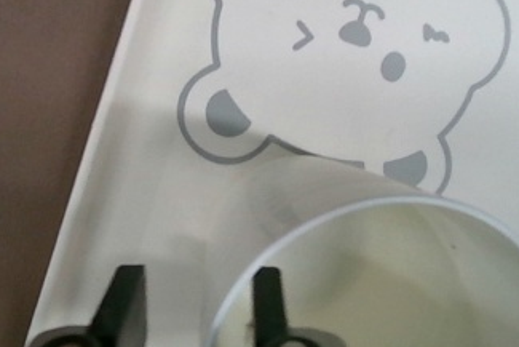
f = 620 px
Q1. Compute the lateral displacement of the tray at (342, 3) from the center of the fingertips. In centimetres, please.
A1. Right by 4.4 centimetres.

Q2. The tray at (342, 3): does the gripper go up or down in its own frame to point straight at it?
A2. Up.

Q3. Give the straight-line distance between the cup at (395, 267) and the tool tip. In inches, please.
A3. About 2.5 inches.

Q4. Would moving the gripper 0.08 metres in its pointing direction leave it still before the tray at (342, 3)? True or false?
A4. False.

